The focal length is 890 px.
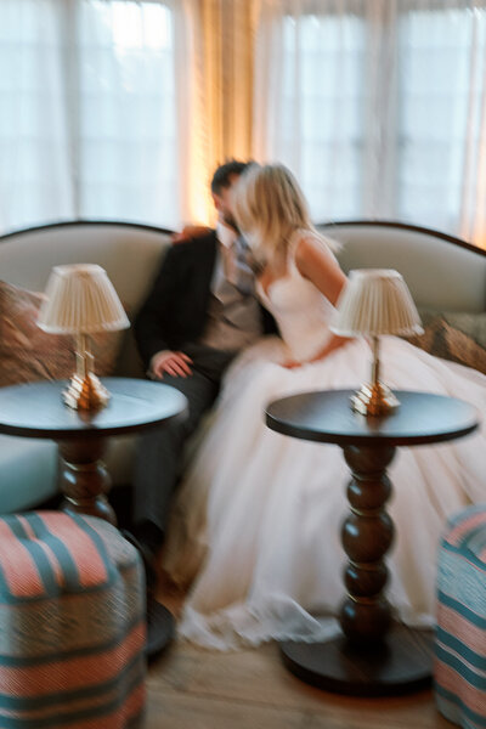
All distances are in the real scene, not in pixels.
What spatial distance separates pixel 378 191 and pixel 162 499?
6.22ft

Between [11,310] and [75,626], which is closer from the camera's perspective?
[75,626]

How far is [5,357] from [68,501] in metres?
0.84

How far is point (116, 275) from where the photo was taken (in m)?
3.21

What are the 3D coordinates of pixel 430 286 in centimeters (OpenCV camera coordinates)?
(67, -28, 318)

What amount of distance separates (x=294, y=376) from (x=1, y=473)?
88 centimetres

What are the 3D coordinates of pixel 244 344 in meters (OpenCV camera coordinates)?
(0.01, -0.07, 3.07)

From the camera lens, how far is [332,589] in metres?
2.30

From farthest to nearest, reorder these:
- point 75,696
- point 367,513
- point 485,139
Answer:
point 485,139
point 367,513
point 75,696

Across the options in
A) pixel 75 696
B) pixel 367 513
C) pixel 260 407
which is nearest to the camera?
pixel 75 696

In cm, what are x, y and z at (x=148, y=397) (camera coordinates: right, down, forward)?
(-24, 8, 224)

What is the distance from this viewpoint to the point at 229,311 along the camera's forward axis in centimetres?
310

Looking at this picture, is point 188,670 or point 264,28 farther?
point 264,28

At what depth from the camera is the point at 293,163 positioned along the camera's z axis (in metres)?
3.74

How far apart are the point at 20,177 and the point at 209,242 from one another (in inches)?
42.4

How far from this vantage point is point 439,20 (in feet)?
11.8

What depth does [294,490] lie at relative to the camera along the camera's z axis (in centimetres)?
238

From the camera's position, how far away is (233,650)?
7.19 feet

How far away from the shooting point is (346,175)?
3803 mm

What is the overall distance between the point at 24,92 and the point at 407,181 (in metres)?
1.66

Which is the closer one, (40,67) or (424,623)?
(424,623)

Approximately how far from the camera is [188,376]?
290 centimetres

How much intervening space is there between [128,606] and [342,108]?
257 centimetres
